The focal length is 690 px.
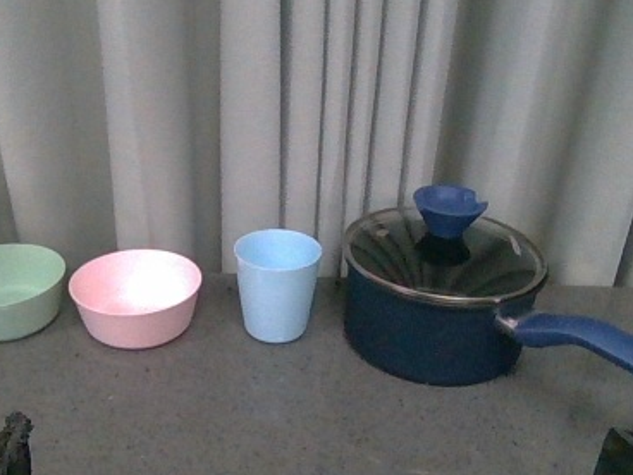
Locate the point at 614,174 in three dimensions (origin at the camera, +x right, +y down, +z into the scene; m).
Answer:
(0.283, -0.058, 0.686)

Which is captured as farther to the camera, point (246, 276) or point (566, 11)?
point (566, 11)

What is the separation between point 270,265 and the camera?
63.5 cm

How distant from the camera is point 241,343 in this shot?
597mm

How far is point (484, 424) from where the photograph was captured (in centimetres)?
52.5

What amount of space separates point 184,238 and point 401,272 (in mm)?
252

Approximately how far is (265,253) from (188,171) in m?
0.119

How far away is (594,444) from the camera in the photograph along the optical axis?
51.3cm

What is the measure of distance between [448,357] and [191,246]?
0.979 feet

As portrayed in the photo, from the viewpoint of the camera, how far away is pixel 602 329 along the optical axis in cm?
48.5

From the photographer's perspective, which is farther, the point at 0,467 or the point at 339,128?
the point at 339,128

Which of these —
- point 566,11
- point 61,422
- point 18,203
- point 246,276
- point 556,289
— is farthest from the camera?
point 556,289

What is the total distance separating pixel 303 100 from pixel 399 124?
0.300 feet

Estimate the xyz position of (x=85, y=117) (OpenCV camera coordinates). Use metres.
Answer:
(-0.225, -0.116, 0.660)

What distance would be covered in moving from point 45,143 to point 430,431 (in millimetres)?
442

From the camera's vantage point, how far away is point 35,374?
0.536 meters

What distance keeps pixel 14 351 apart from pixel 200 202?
238mm

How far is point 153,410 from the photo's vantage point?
50.8 cm

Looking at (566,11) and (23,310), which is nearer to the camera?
(23,310)

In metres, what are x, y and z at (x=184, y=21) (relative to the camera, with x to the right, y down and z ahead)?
(-0.117, -0.190, 0.614)

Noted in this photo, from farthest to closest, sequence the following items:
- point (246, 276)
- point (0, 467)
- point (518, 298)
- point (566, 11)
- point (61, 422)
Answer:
point (566, 11)
point (246, 276)
point (518, 298)
point (61, 422)
point (0, 467)

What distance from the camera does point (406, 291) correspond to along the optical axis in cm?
53.0

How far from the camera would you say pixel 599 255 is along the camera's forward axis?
2.394 feet
